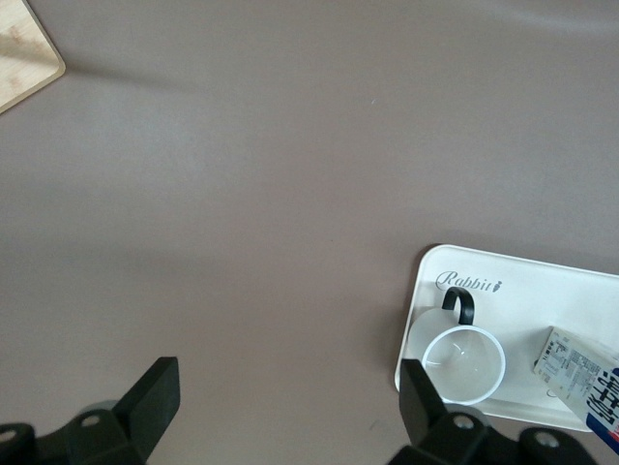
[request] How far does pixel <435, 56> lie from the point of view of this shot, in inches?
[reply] approximately 18.4 in
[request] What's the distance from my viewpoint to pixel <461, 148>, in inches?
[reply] approximately 18.9 in
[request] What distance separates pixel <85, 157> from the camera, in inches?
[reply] approximately 19.2 in
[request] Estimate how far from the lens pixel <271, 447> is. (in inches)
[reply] approximately 21.0 in
